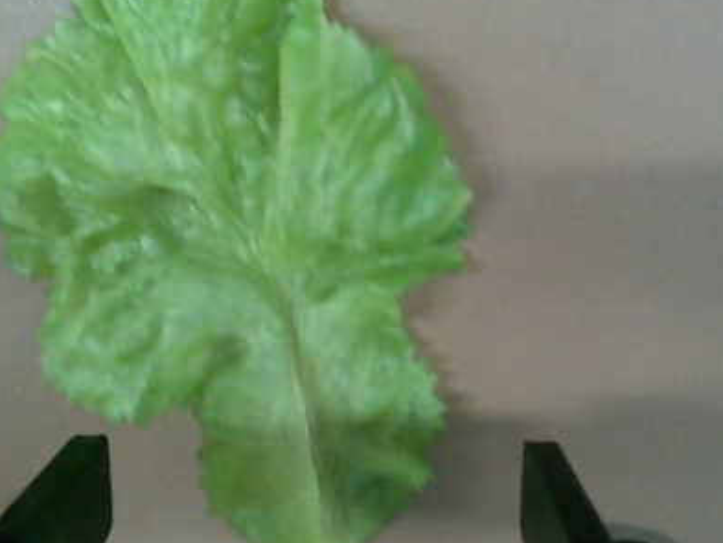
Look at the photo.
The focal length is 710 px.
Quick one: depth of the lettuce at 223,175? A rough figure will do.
18 centimeters from the camera.
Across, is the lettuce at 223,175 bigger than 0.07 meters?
Yep
